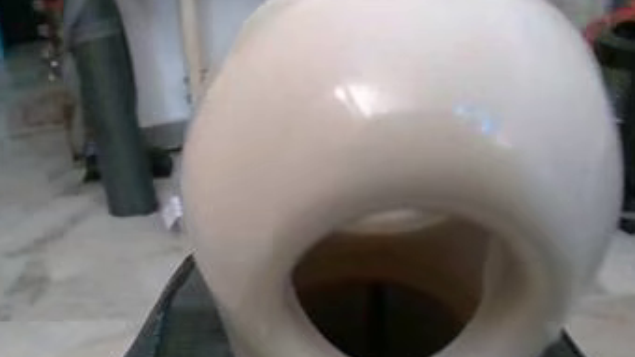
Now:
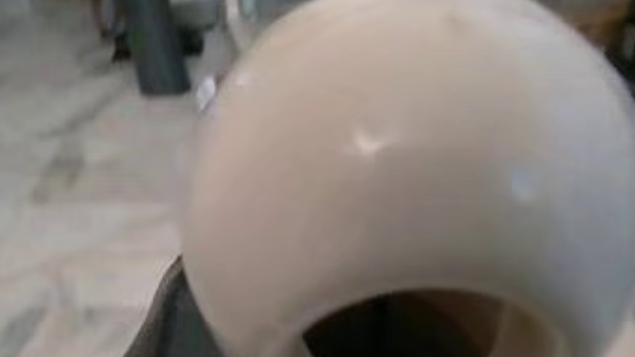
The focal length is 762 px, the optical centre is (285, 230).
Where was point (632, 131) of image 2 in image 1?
moved
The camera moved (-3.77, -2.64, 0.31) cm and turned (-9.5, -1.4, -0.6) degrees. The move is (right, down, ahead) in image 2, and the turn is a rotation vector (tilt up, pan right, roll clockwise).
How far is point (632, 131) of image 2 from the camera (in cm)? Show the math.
Same point in image 1: it moved, so can't triangulate
Depth by eye ≈ 6.4 cm
